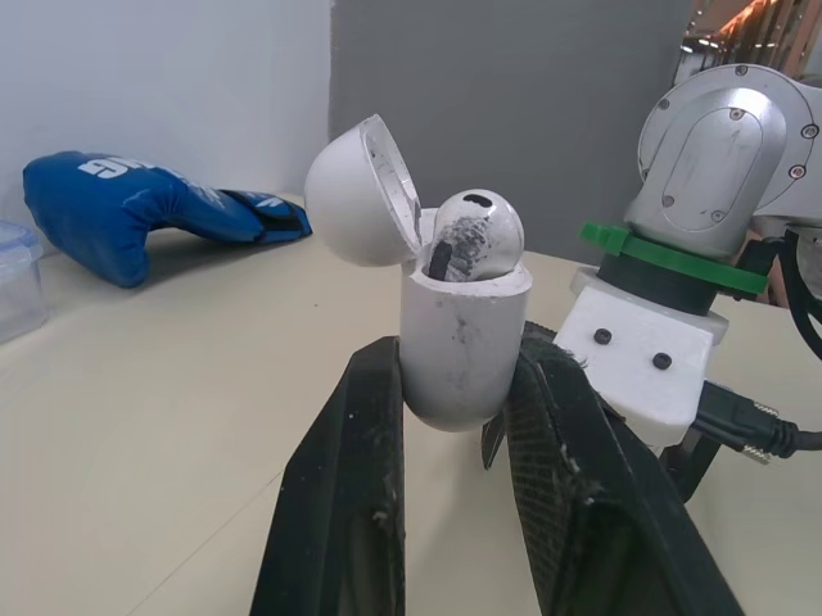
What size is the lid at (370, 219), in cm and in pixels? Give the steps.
True size ~ 2.0 cm
Edges: (334, 142), (392, 265)
Size in the image = sqrt((392 - 334)**2 + (265 - 142)**2) = 136 px
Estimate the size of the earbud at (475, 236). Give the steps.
True size ~ 1.4 cm
Edges: (475, 190), (475, 280)
Size in the image = 280 - 190 = 90 px
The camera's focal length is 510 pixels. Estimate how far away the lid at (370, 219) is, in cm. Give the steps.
Depth = focal length * true size / size in the image = 510 * 2.0 / 136 = 7.5 cm
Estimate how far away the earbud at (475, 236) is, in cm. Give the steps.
Depth = focal length * true size / size in the image = 510 * 1.4 / 90 = 7.9 cm
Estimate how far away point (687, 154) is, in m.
0.19
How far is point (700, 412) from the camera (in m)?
0.18
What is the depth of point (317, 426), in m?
0.07
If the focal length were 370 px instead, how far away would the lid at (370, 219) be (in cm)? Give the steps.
Depth = focal length * true size / size in the image = 370 * 2.0 / 136 = 5.4 cm
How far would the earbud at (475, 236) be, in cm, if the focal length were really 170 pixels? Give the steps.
Depth = focal length * true size / size in the image = 170 * 1.4 / 90 = 2.6 cm
